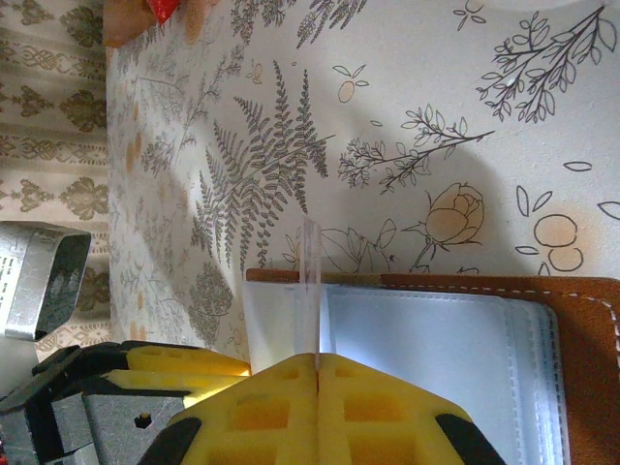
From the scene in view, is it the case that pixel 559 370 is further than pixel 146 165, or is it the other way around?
pixel 146 165

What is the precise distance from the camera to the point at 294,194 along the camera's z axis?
0.169m

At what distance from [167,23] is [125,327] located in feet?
1.117

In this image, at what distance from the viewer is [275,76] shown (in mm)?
181

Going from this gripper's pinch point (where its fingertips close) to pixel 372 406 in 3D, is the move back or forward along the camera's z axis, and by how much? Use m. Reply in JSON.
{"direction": "back", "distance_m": 0.021}

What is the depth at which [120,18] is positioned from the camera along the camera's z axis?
0.389 metres

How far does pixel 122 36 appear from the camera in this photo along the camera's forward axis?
41.8 centimetres

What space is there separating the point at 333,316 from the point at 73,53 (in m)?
0.683

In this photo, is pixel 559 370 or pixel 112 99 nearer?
pixel 559 370

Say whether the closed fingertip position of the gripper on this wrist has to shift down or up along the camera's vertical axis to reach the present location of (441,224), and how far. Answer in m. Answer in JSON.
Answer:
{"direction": "up", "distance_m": 0.038}

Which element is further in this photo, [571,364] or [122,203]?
[122,203]

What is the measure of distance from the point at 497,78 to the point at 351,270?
3.02 inches

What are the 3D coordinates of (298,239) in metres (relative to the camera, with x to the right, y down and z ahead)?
(-0.006, 0.003, 0.166)

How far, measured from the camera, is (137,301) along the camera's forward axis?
0.405 m

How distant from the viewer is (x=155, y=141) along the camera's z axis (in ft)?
1.130

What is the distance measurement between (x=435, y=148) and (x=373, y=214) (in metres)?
0.031

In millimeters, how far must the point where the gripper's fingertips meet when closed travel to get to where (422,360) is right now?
35

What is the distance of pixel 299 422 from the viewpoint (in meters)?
0.063

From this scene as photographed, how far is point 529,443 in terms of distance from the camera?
0.088 m

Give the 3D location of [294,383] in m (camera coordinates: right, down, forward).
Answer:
(-0.004, 0.030, 0.076)

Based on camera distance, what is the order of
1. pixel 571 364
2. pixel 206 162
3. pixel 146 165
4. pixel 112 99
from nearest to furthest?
1. pixel 571 364
2. pixel 206 162
3. pixel 146 165
4. pixel 112 99

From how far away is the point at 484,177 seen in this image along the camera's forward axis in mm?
99

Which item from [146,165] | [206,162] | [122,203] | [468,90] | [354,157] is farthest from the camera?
[122,203]

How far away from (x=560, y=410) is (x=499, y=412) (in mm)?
14

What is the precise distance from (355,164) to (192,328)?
0.637 feet

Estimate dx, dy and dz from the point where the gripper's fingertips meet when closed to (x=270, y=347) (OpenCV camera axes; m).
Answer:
(-0.020, 0.016, 0.077)

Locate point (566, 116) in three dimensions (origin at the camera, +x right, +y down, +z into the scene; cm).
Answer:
(5.7, -2.6, 8.4)
